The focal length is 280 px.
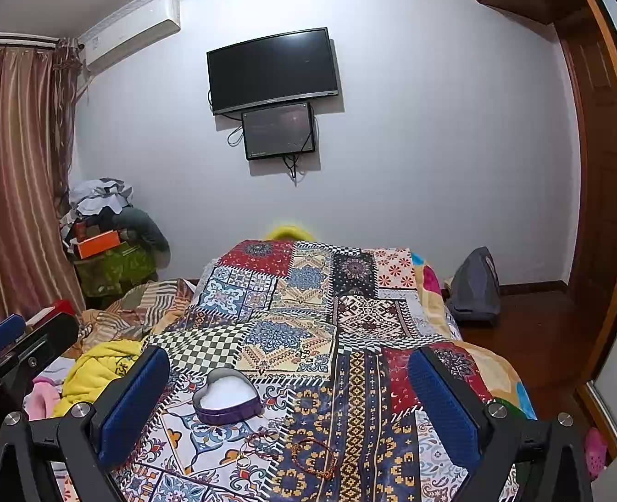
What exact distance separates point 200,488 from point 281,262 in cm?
77.5

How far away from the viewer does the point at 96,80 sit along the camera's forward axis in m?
1.491

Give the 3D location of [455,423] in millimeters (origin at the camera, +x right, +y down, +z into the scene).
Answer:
(50, 55, 72)

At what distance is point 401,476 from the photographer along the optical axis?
21.7 cm

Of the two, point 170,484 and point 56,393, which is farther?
point 56,393

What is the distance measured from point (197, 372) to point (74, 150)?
2372mm

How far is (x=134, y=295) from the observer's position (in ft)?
3.920

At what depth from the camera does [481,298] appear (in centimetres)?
134.7

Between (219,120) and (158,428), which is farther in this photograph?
(219,120)

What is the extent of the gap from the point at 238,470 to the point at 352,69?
5.738 ft

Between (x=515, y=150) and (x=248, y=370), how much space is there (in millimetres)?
1890

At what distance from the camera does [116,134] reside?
1619mm

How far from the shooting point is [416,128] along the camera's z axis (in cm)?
143.1

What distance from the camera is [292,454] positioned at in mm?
293

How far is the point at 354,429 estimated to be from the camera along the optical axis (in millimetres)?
333

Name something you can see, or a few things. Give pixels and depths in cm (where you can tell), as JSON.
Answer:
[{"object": "patchwork bedspread", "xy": [368, 389], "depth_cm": 39.4}, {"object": "reddish-brown beaded bracelet", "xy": [313, 459]}, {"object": "purple heart-shaped box", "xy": [229, 403], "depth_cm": 36.1}, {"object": "dark bag", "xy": [476, 288], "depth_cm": 139.1}, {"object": "small ring", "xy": [243, 460]}]

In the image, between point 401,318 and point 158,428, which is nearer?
point 158,428

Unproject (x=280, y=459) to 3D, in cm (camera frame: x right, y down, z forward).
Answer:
(-3.1, 26.3, 28.8)
